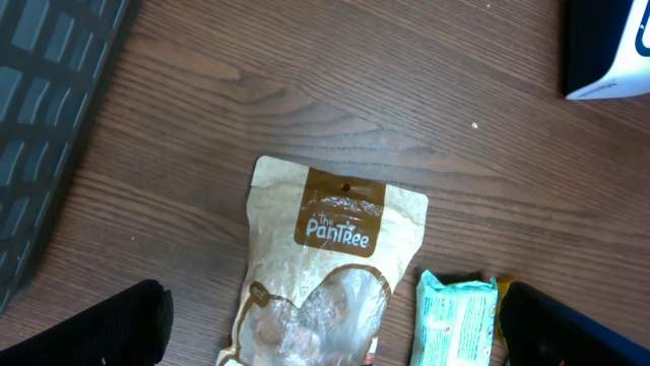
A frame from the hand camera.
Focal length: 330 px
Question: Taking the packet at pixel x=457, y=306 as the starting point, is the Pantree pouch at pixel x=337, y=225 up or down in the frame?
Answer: Up.

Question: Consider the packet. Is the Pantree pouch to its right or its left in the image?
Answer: Left.

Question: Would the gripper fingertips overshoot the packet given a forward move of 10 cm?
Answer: No.

